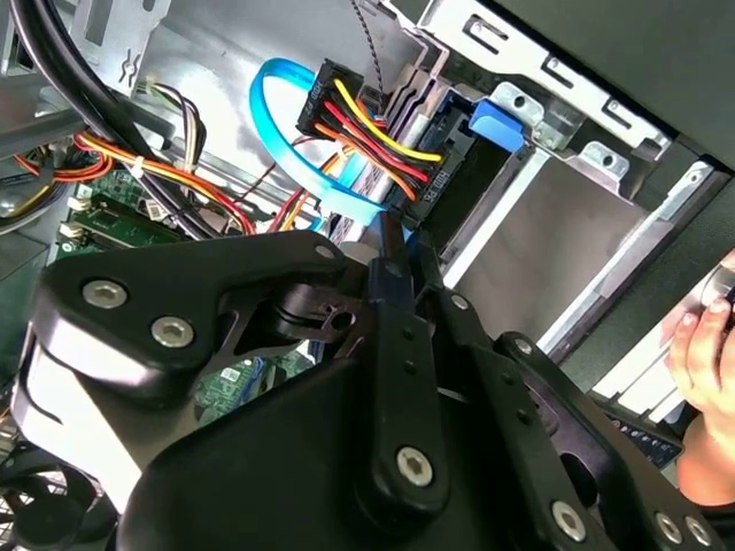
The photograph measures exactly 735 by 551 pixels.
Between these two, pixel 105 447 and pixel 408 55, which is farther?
pixel 408 55

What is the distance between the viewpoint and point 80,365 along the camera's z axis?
0.07 m

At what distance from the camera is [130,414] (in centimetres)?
6.7

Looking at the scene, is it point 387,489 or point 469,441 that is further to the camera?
point 469,441

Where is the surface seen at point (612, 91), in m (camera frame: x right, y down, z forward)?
(0.068, -0.050, 0.124)

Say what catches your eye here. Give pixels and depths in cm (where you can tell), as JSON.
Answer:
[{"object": "light blue flat cable", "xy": [263, 119]}, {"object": "blue plastic handle", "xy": [505, 115], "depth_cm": 13.9}]

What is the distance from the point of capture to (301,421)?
7.2 centimetres

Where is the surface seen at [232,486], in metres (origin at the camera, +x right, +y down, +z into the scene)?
(-0.017, 0.028, 0.059)

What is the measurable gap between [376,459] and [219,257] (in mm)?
51

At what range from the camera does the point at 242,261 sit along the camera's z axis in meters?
0.09

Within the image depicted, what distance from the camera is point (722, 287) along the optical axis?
348 mm

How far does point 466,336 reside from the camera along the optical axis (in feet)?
0.36

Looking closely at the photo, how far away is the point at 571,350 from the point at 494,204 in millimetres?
59

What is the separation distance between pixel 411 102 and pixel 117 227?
199 millimetres

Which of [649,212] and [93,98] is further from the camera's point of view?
[93,98]

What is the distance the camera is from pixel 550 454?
77 millimetres

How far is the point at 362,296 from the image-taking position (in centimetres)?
11.5

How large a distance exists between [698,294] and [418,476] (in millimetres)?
391
